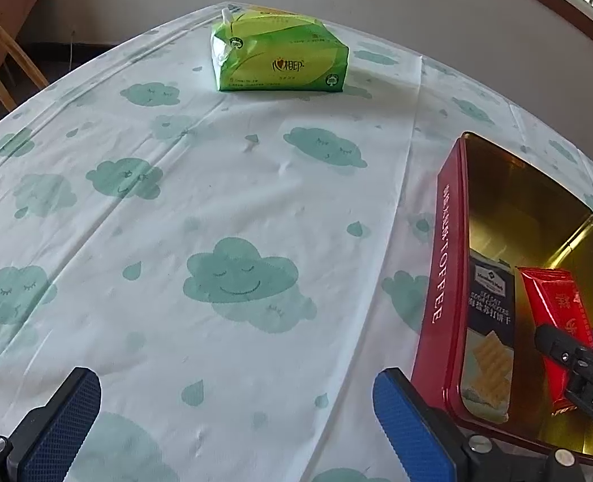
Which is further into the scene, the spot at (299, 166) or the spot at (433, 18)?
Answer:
spot at (433, 18)
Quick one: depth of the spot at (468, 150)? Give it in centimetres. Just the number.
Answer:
27.4
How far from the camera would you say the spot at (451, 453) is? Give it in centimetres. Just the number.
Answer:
6.6
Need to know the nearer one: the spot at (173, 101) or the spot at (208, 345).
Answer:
spot at (208, 345)
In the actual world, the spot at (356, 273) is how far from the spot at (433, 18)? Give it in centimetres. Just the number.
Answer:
113.4
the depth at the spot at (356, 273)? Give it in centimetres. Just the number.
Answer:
21.9
